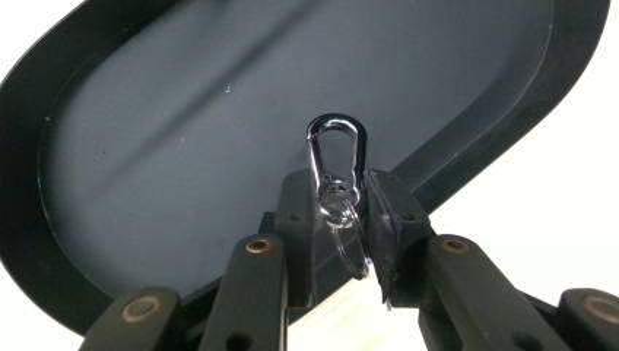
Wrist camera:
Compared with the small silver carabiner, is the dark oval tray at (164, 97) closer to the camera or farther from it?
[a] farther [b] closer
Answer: a
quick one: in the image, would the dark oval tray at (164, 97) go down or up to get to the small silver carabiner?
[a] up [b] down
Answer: b
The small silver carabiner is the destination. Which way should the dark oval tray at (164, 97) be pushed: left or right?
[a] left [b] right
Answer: b
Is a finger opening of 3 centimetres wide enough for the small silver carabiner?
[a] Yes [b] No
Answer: a
